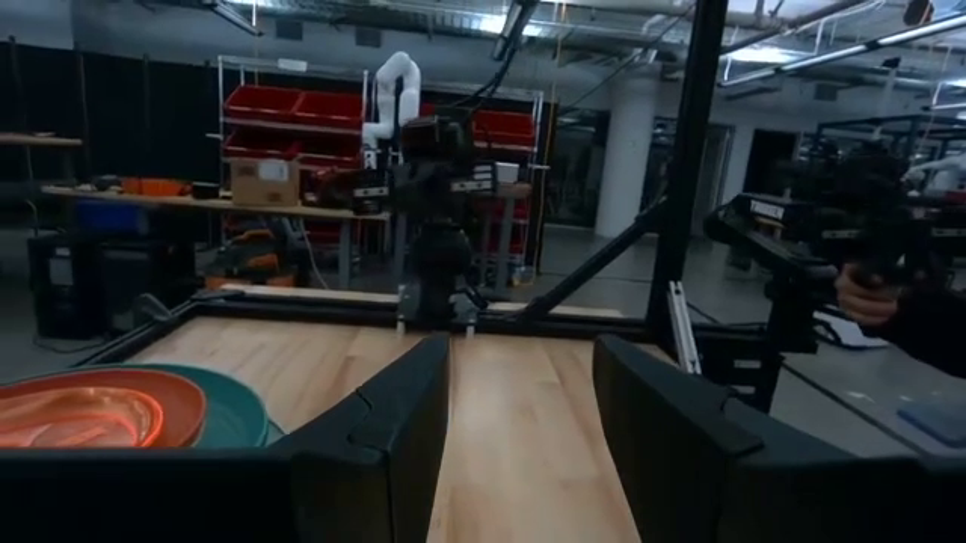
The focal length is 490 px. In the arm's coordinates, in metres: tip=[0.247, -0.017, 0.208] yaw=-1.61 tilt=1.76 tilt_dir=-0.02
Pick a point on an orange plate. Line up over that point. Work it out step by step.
Orange plate: at (91, 411)
Where the gripper would land: below the image
Gap right in the image: about -0.309 m
Gap up in the image: about 0.254 m
Image right, in the arm's axes = (cos(yaw), sin(yaw)) = (cos(-1.61), sin(-1.61)) = (-0.039, -0.999)
Image up, in the arm's axes = (-sin(yaw), cos(yaw)) = (0.999, -0.039)
Move = gap right * image right + gap up * image up = -0.309 * (-0.039, -0.999) + 0.254 * (0.999, -0.039) = (0.266, 0.299) m
New position = tip + move = (0.247, -0.017) + (0.266, 0.299) = (0.513, 0.282) m
Distance to move = sqrt(0.266^2 + 0.299^2) = 0.400 m
Lined up before moving (within 0.02 m)? 0.400 >= 0.02, so no
